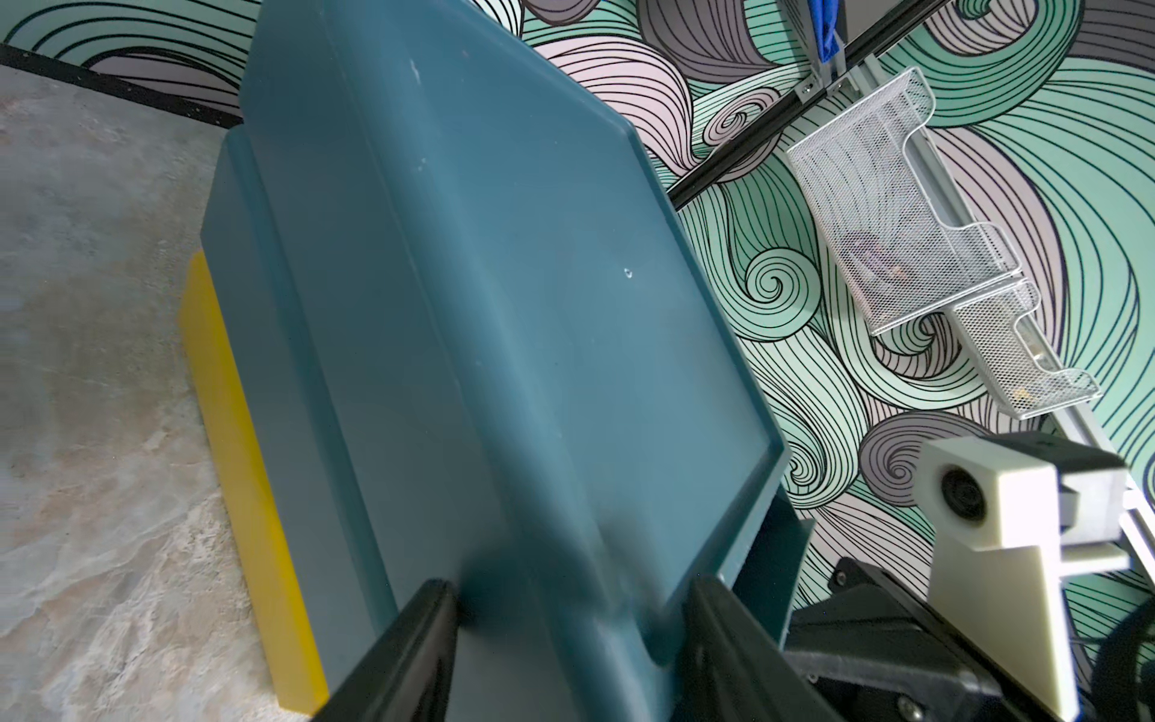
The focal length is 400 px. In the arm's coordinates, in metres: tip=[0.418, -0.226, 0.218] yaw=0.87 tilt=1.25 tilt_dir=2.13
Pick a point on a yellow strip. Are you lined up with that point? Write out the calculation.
Yellow strip: at (278, 605)
Going straight down, the gripper lands at: (572, 592)
Error right in the picture ≈ -0.026 m
Error up in the picture ≈ 0.014 m (as if seen from straight overhead; perspective puts the point's pixel below the landing spot)
Picture right, in the arm's axes = (cos(yaw), sin(yaw)) = (cos(0.87), sin(0.87)) = (0.645, 0.764)
Picture up, in the arm's axes = (-sin(yaw), cos(yaw)) = (-0.764, 0.645)
Move = error right × picture right + error up × picture up = -0.026 × (0.645, 0.764) + 0.014 × (-0.764, 0.645) = (-0.027, -0.011) m
New position = tip + move = (0.418, -0.226) + (-0.027, -0.011) = (0.391, -0.237) m
Length of the move = √((-0.027)² + (-0.011)²) = 0.029 m
Lined up (within 0.02 m)? 0.029 ≥ 0.02, so no
